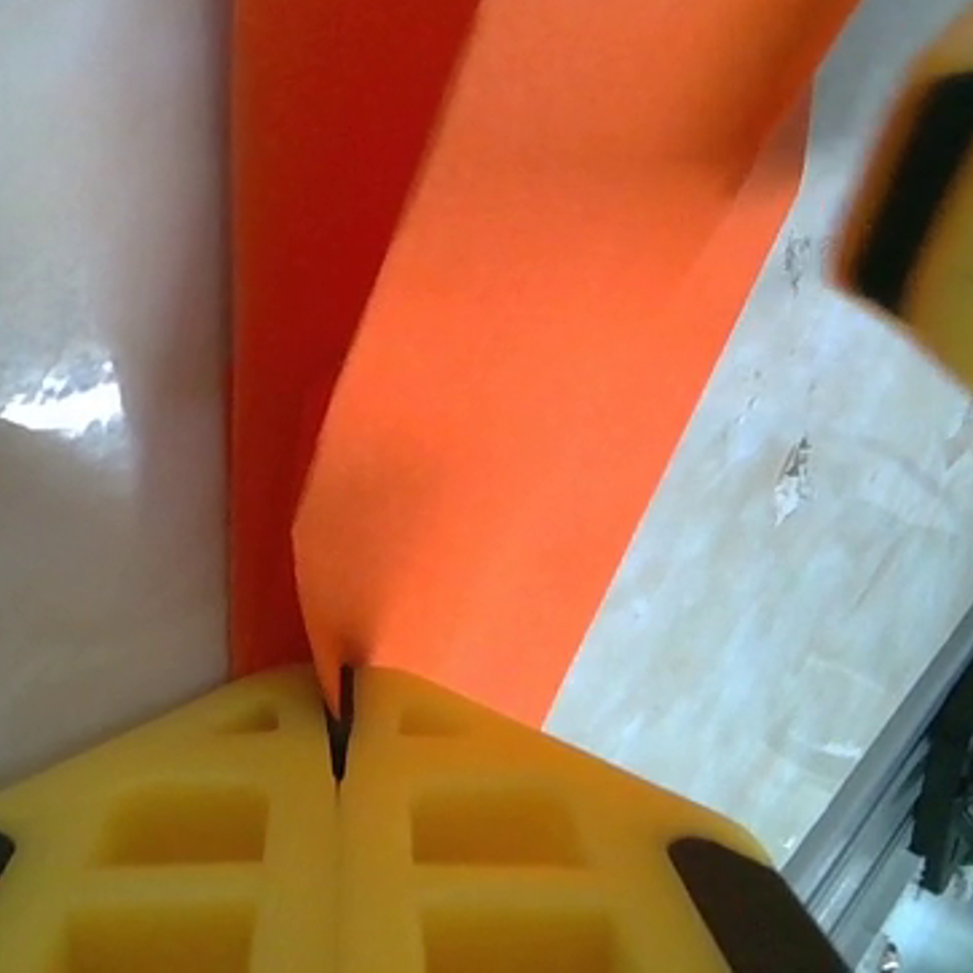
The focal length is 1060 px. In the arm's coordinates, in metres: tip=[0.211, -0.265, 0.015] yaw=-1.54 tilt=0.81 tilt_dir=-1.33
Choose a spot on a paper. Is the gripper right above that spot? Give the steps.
Paper: at (564, 223)
Where the gripper would land: (312, 706)
Gap right in the picture ~ 0.028 m
Gap up in the picture ~ 0.041 m
Picture right, in the arm's axes = (cos(yaw), sin(yaw)) = (cos(-1.54), sin(-1.54)) = (0.031, -1.000)
Picture up, in the arm's axes = (-sin(yaw), cos(yaw)) = (1.000, 0.031)
Move = gap right * picture right + gap up * picture up = 0.028 * (0.031, -1.000) + 0.041 * (1.000, 0.031) = (0.042, -0.027) m
New position = tip + move = (0.211, -0.265) + (0.042, -0.027) = (0.253, -0.292) m
Distance to move = sqrt(0.042**2 + (-0.027)**2) = 0.050 m
Lined up (within 0.02 m)? 0.050 >= 0.02, so no
